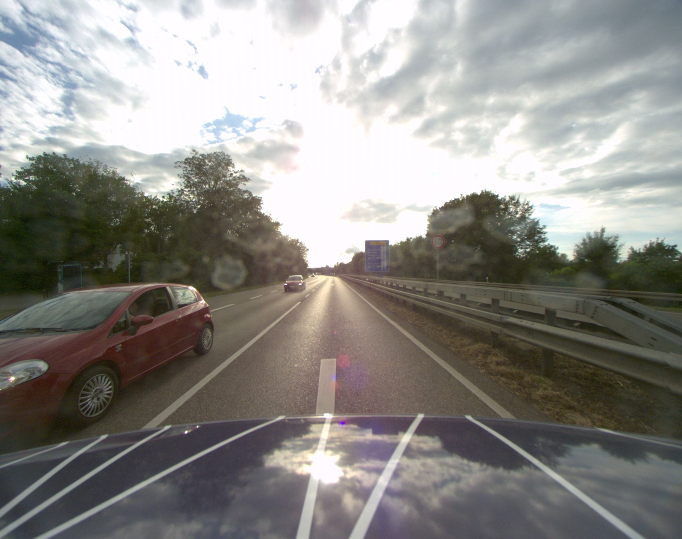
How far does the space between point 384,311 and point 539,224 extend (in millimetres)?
28690

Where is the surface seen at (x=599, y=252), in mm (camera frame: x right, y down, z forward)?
(27829, -1718, 30347)

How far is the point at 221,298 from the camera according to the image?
19.6m

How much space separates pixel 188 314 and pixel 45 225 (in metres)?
33.3

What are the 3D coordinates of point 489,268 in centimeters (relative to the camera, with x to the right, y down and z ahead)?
(1727, -2, 3229)

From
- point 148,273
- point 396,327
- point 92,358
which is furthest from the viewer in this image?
point 148,273

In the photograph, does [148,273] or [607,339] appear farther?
[148,273]

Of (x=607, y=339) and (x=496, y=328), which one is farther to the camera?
(x=496, y=328)

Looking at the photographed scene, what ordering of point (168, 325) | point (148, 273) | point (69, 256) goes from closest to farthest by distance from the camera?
point (168, 325) → point (148, 273) → point (69, 256)

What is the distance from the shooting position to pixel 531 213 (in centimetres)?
3183

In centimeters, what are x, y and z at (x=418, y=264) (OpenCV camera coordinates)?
(1470, -89, 5262)

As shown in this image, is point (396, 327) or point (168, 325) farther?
point (396, 327)

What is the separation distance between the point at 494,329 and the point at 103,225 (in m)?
41.6

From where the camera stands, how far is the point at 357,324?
8712 millimetres

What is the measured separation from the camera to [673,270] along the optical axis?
23.8 meters

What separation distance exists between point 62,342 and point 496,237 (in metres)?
33.9

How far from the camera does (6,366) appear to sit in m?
2.36

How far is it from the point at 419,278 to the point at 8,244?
166 ft

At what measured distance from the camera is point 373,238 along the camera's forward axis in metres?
28.4

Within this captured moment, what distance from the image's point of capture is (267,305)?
1461 cm

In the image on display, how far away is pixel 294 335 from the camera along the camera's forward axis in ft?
23.5

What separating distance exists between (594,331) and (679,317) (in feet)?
44.8

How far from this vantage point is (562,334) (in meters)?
4.22
